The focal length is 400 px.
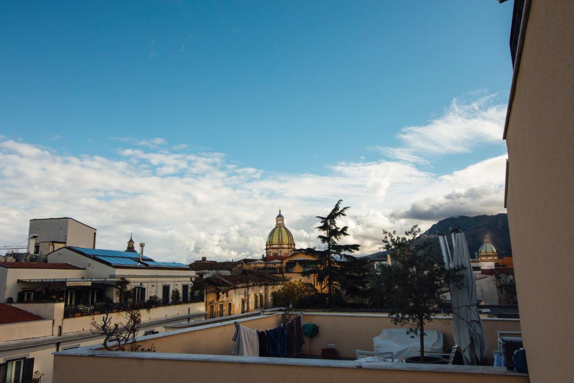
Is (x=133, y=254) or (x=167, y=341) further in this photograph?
(x=133, y=254)

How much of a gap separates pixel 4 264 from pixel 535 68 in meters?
24.0

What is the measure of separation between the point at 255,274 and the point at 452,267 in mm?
33191

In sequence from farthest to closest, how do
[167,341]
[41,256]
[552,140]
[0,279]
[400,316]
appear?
[41,256] → [0,279] → [400,316] → [167,341] → [552,140]

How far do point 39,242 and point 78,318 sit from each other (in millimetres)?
13203

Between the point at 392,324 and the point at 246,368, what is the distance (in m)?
6.58

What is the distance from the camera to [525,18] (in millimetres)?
2393

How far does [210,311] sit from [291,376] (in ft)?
83.2

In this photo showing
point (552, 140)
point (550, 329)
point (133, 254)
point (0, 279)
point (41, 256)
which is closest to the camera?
point (552, 140)

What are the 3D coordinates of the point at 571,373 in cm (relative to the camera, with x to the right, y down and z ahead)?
(159, 102, 222)

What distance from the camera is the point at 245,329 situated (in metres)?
8.60

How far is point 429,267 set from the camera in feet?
29.3

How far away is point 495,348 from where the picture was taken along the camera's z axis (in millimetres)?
9438

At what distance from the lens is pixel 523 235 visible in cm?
379

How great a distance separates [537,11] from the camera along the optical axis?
2.11 metres

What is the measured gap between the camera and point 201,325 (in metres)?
9.88

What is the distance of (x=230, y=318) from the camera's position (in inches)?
454

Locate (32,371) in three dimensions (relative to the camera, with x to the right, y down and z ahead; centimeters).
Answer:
(-1039, 736, 1623)

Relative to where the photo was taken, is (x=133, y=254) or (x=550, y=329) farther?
(x=133, y=254)

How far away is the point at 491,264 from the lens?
55125 mm

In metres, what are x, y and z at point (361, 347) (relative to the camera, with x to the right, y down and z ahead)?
(2.07, 4.36, 11.11)

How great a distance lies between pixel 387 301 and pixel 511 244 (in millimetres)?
4466

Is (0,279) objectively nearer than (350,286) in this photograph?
Yes
